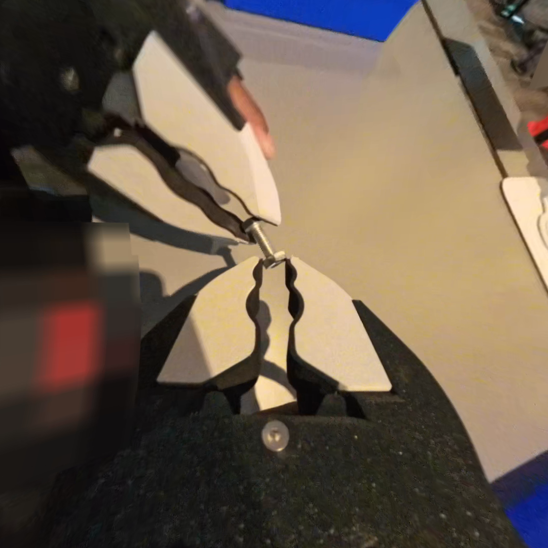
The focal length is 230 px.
**Question:** From where this photo was taken, how far away is the spot at pixel 202,29 in centimeters? Digits only.
**Answer:** 8.0

**Question:** From where this photo was taken, how far away is the spot at pixel 528,39 in centimeters? Digits only.
**Answer:** 306.8

**Question:** From where this photo was taken, how far away is the spot at pixel 429,83 in centimeters? Digits only.
**Answer:** 38.7

**Question:** From where this photo was taken, how far away is the spot at pixel 223,321 in centimeters? Digits only.
**Answer:** 8.1

**Question:** From where this photo was taken, how far away is the spot at pixel 172,390 in centimeters? Digits only.
**Answer:** 6.1

**Question:** From where this photo was taken, how far away is the spot at pixel 372,89 in centimeters? Digits only.
**Answer:** 33.1

**Question:** How far does the camera sit from the spot at pixel 263,101 in centimeters? Digits only.
**Answer:** 25.9

